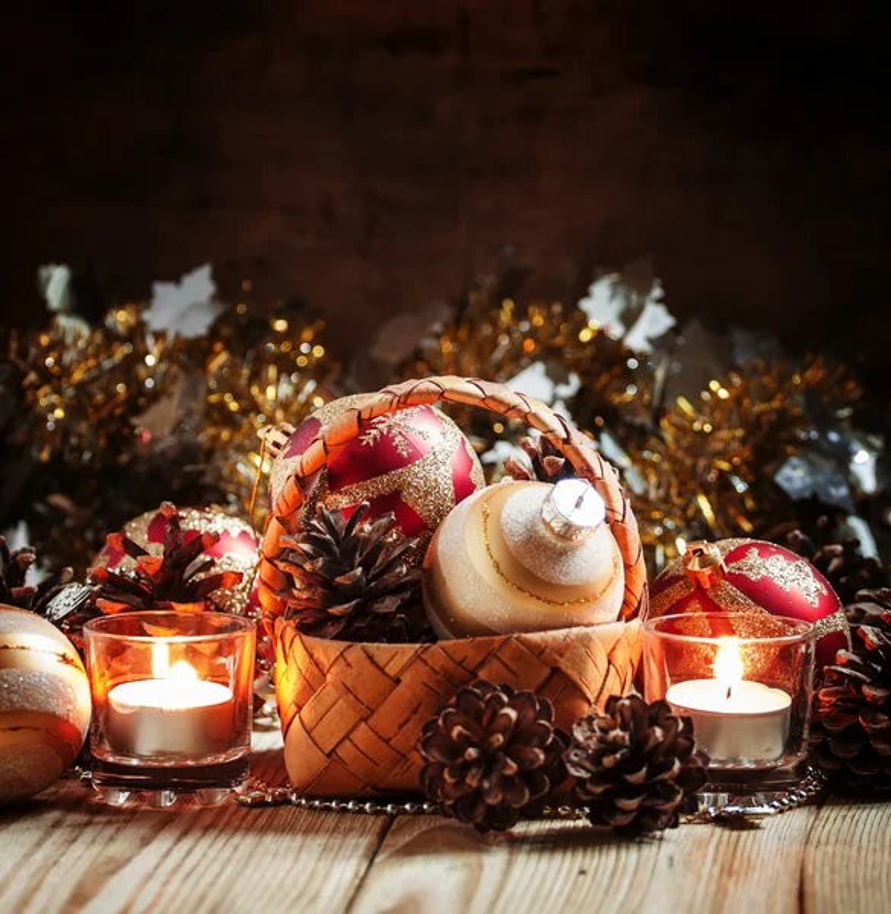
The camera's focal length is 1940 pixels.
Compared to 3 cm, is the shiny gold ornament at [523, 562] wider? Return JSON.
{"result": true}
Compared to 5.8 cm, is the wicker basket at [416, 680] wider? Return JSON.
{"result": true}
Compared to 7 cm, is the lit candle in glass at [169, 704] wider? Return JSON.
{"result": false}
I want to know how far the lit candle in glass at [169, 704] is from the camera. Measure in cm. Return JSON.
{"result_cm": 65.3}
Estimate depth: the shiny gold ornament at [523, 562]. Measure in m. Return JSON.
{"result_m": 0.654}
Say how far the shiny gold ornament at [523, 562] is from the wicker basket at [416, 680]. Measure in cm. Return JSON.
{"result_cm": 5.3}
